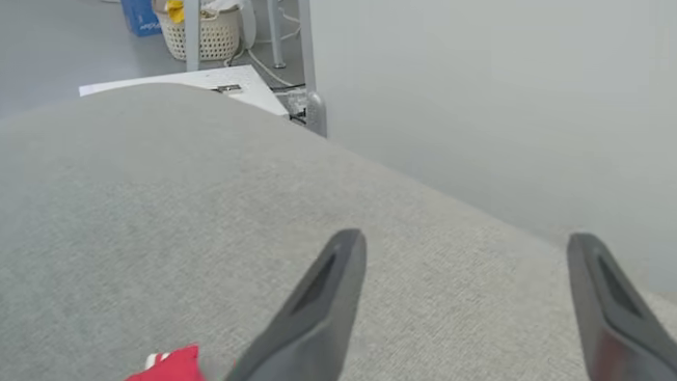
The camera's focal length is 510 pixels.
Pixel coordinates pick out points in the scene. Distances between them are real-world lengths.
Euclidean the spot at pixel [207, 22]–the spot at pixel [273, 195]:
1.111 metres
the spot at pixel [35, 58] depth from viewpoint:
1.558 metres
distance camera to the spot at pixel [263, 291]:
0.335 metres
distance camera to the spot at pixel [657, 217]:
0.439 metres
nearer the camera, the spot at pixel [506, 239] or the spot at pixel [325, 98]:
The spot at pixel [506, 239]
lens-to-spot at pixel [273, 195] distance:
0.419 metres
